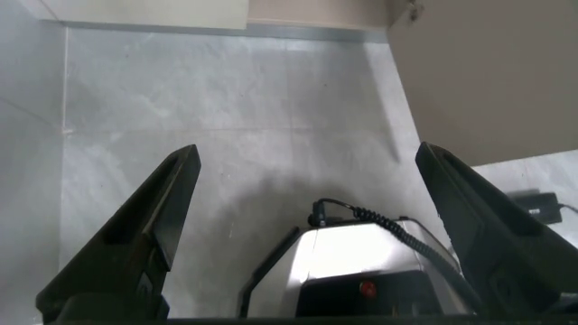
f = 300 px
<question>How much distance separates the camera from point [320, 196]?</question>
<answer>82.1 cm</answer>
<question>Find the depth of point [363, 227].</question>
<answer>54.6 cm</answer>
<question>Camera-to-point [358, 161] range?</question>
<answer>85.7 cm</answer>
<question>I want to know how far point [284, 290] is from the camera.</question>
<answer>50.1 cm</answer>
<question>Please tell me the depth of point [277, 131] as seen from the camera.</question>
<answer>82.0 cm</answer>
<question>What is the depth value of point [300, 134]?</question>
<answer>83.1 cm</answer>
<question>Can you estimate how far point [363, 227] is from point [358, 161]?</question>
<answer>34.3 cm</answer>
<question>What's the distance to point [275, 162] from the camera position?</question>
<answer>80.7 cm</answer>
